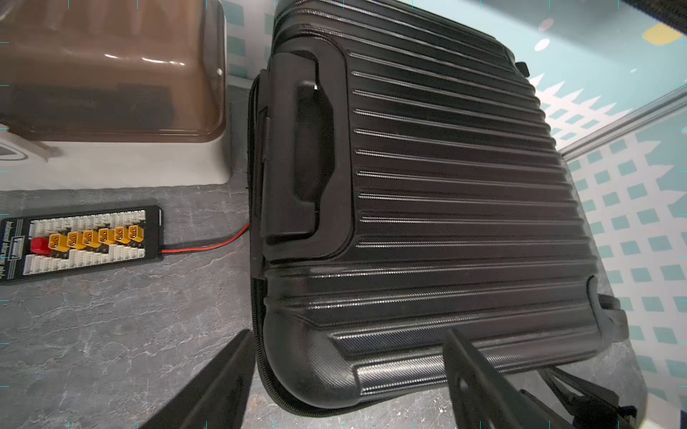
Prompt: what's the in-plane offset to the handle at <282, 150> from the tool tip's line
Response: 52 mm to the left, 39 mm up

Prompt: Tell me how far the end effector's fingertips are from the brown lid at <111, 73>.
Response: 230 mm

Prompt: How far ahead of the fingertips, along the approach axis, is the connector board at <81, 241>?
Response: 165 mm

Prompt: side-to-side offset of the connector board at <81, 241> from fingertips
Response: 301 mm to the left

